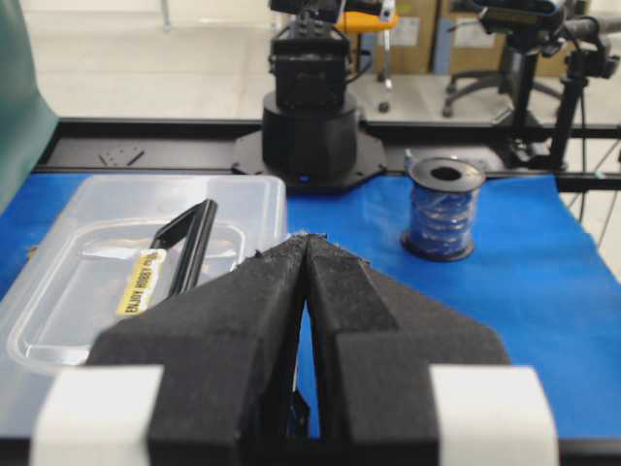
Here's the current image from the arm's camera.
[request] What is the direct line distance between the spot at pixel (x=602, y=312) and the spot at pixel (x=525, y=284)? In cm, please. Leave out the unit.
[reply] 1.8
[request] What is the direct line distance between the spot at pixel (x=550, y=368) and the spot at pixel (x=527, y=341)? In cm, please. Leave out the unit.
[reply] 0.8
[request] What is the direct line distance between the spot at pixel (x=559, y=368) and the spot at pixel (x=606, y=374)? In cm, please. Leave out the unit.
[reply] 0.7
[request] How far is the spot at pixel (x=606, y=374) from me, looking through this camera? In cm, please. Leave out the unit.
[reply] 8.7
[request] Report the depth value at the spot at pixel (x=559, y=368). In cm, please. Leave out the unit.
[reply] 9.3
